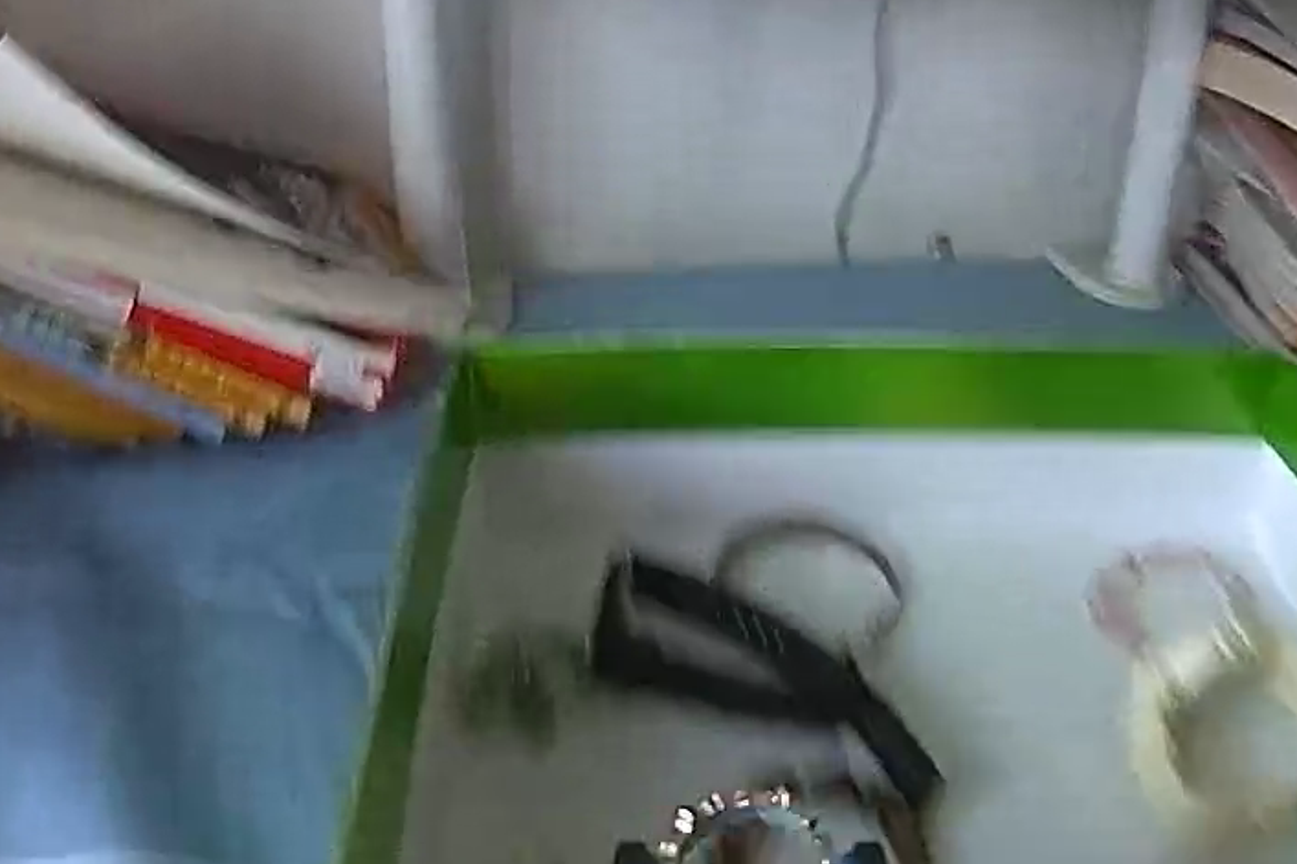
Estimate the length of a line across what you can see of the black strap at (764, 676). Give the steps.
Physical size ~ 9.2 cm
Edges: (598, 609), (916, 737)
Size in pixels = sqrt((916 - 598)**2 + (737 - 609)**2) = 343 px
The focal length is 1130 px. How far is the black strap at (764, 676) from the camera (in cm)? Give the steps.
Depth = focal length * physical size / size in pixels = 1130 * 9.2 / 343 = 30.3 cm
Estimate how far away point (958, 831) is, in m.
0.286
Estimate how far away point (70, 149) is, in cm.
30.6
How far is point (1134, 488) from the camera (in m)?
0.359
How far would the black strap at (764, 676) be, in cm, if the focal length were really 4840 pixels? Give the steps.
Depth = focal length * physical size / size in pixels = 4840 * 9.2 / 343 = 129.8 cm
